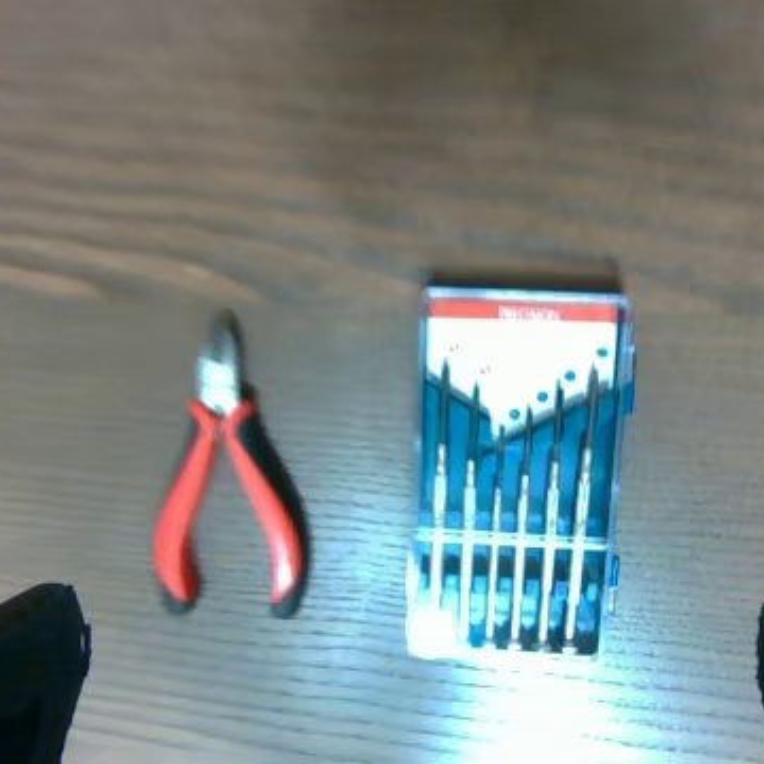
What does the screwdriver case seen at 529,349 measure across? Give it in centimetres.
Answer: ~6.9 cm
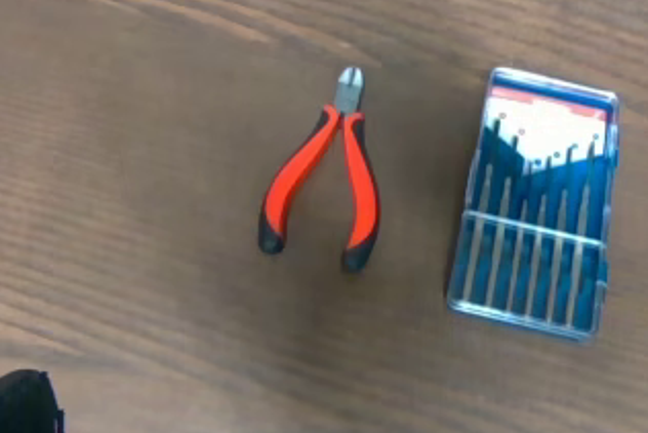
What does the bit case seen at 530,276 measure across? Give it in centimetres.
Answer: ~7.2 cm
